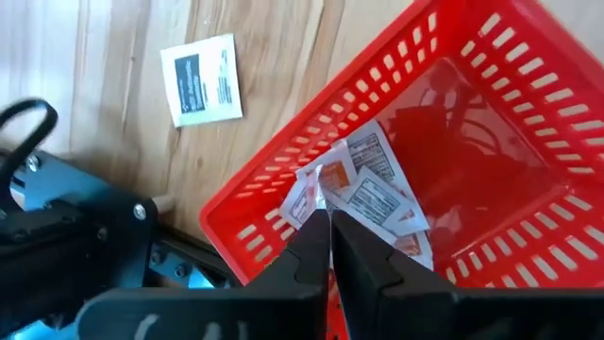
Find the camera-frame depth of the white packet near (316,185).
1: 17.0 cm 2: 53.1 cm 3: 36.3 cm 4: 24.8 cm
1
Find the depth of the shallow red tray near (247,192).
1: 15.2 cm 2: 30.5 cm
1
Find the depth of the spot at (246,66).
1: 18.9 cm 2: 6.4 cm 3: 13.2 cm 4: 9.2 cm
1
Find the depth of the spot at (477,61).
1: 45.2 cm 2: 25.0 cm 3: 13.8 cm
3
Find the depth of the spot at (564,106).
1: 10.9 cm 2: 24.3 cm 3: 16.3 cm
1
